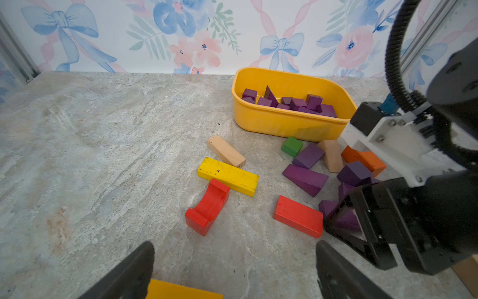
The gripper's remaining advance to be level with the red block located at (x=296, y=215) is 99 mm.
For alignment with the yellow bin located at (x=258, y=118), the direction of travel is right.
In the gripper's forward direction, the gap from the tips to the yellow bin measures 239 mm.
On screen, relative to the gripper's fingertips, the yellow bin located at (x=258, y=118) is higher.
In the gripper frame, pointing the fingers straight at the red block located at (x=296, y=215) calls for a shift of 80 mm to the right and 82 mm down.
